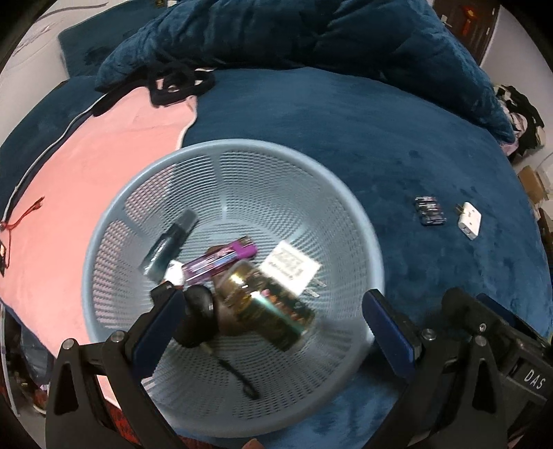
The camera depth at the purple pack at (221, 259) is 20 centimetres.
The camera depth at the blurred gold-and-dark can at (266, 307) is 15 centimetres.
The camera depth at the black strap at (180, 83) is 40 centimetres.
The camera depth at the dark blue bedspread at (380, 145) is 32 centimetres.
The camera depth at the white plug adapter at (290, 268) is 19 centimetres.
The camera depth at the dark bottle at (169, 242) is 20 centimetres.
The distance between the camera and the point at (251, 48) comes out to 41 centimetres.
